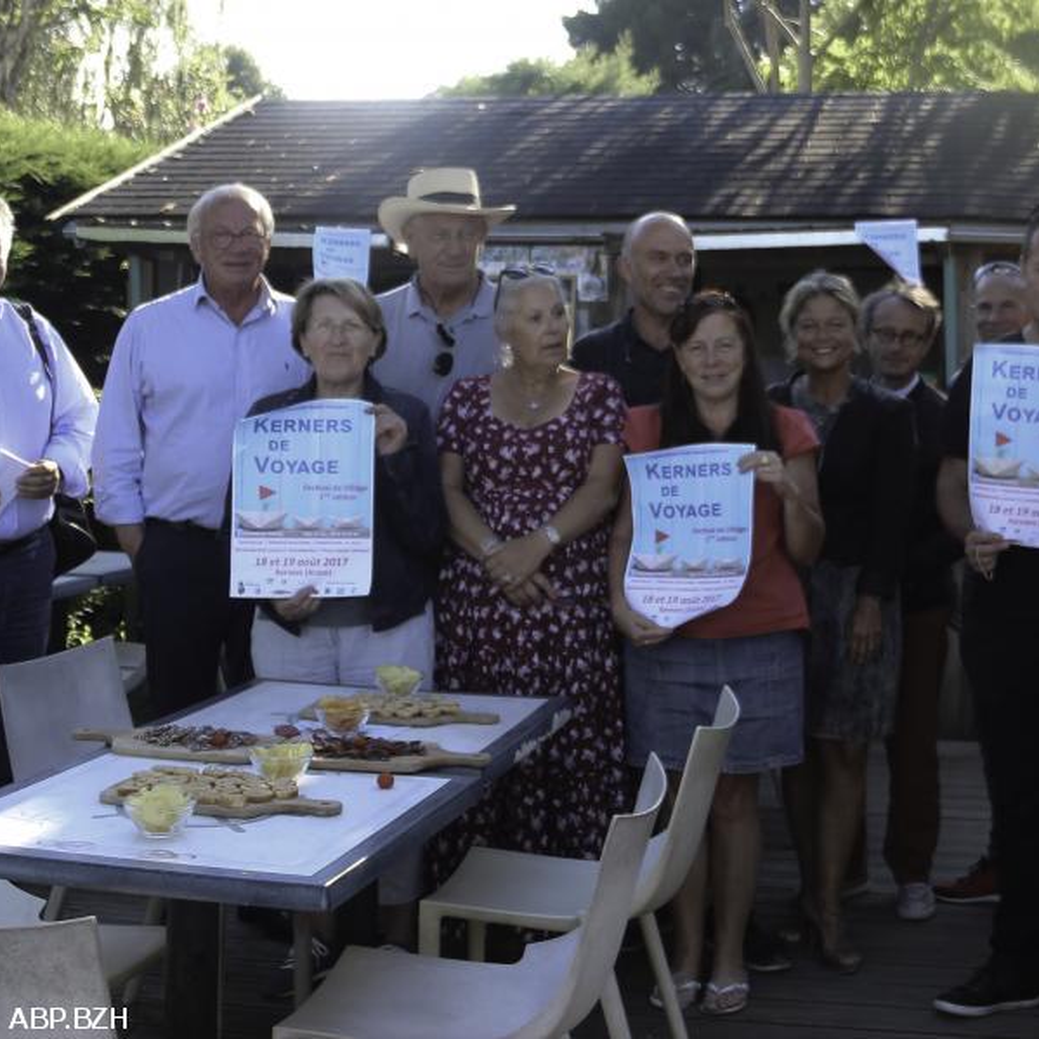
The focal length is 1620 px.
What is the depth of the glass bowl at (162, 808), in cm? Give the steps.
Endpoints: (124, 805), (192, 805)
Real size ≈ 11.8 cm
Size in pixels = 192 - 124 = 68 px
Depth = focal length × real size / size in pixels = 1620 × 11.8 / 68 = 281.1 cm
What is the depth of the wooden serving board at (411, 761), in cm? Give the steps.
Endpoints: (311, 768), (487, 754)
Real size ≈ 35.7 cm
Size in pixels = √((487 - 311)² + (768 - 754)²) = 177 px
Depth = focal length × real size / size in pixels = 1620 × 35.7 / 177 = 326.7 cm
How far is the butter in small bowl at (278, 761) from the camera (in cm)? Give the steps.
Endpoints: (251, 760), (312, 760)
Real size ≈ 11.6 cm
Size in pixels = 312 - 251 = 61 px
Depth = focal length × real size / size in pixels = 1620 × 11.6 / 61 = 308.1 cm
